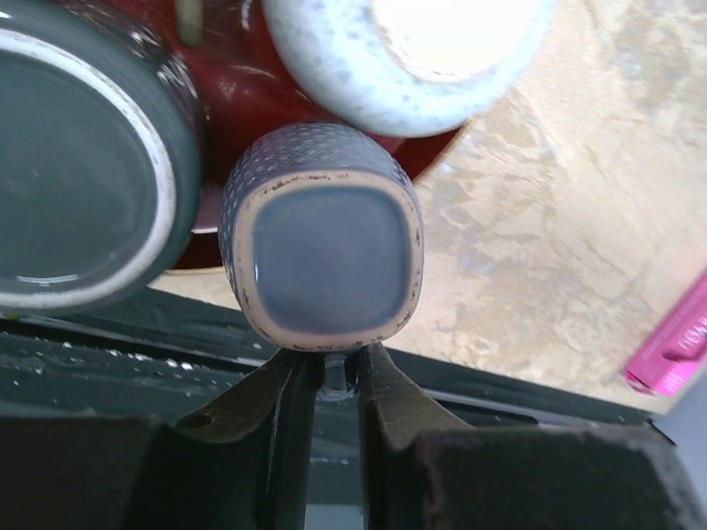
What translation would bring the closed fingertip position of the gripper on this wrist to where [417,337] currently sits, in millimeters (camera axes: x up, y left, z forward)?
(-24, -48, 157)

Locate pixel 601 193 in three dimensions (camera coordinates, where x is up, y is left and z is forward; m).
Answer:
(0.052, -0.168, 0.298)

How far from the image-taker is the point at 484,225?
27.8cm

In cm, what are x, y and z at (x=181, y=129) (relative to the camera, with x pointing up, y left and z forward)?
(3.8, 4.9, 11.7)

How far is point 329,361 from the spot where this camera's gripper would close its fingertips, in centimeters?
3.0

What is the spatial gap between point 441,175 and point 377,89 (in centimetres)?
12.7

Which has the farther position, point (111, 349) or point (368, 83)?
point (111, 349)

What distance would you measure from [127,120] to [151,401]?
7.77 inches

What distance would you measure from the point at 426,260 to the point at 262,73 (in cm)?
14.9

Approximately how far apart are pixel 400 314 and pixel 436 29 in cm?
8.0

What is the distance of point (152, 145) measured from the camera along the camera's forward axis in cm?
11.0

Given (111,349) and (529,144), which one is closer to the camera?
(111,349)

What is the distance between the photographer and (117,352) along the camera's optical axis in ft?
0.763

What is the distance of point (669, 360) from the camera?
392 mm

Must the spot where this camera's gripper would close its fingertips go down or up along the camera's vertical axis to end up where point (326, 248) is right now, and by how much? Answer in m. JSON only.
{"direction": "up", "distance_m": 0.029}

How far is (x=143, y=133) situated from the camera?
10.8cm

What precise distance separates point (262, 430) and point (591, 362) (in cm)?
40.5

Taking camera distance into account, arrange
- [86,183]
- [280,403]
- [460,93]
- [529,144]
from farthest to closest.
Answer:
[529,144] → [460,93] → [86,183] → [280,403]

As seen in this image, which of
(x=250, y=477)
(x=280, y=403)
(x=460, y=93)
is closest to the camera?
(x=250, y=477)

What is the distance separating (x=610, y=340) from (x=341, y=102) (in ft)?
1.194

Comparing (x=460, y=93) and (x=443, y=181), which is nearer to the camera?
(x=460, y=93)

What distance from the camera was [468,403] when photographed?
368 millimetres

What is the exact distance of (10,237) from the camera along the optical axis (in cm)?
11.0

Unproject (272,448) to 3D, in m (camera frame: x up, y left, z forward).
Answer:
(-0.027, 0.013, 0.063)

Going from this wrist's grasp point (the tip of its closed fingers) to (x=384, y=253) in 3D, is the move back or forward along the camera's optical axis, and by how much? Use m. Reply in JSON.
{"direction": "back", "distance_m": 0.048}

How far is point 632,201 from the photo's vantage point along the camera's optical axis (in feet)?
1.021

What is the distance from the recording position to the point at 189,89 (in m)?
0.150
